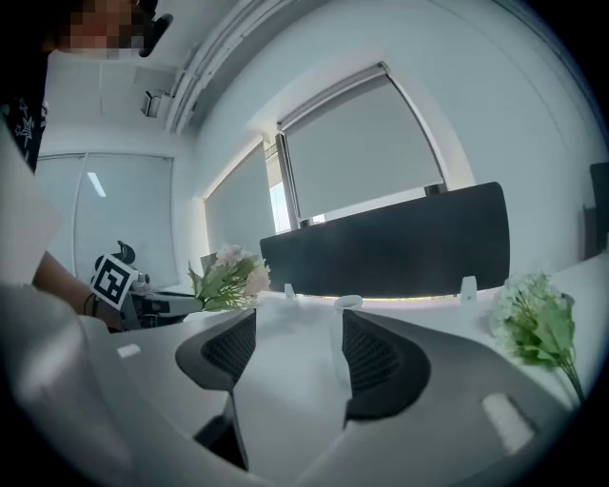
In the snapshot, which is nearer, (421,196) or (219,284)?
(219,284)

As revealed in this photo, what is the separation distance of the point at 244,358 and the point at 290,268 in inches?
17.93

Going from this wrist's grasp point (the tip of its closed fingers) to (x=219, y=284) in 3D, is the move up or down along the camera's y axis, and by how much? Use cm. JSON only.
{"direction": "down", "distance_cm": 2.9}

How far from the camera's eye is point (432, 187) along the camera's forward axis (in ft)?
1.477

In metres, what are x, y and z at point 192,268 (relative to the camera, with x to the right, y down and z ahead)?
(-1.276, 0.329, 1.414)

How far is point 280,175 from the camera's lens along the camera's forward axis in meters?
0.880

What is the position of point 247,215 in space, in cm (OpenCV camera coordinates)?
(-39.6, -18.0, 99.1)

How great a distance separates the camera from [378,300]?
36.8 cm

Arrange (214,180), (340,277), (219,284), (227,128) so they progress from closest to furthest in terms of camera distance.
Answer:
(219,284)
(340,277)
(227,128)
(214,180)

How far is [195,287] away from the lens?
222 millimetres

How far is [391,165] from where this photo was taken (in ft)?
1.627

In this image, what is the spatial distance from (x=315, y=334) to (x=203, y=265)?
1.402m

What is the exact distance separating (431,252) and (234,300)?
0.428 metres

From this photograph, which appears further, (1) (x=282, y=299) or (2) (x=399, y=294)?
(1) (x=282, y=299)

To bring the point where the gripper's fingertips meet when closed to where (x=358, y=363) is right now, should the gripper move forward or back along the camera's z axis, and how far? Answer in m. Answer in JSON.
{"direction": "back", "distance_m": 0.040}

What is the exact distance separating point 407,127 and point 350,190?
1.241 feet

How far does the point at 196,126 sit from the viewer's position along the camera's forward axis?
1486 millimetres

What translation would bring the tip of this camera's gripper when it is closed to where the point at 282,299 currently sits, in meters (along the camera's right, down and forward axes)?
(-0.075, 0.181, 0.439)

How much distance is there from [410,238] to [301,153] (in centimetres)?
71.9

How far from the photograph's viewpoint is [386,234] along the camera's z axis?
316 mm

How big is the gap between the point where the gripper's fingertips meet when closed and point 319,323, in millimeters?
271

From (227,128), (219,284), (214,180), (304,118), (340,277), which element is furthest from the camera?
(214,180)

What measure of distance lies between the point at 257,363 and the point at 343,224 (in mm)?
374

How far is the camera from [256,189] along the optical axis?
0.919 meters

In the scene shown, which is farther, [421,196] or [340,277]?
[421,196]

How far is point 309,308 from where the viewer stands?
1.375 ft

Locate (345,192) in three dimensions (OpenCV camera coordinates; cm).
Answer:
(19.7, -21.9, 62.6)
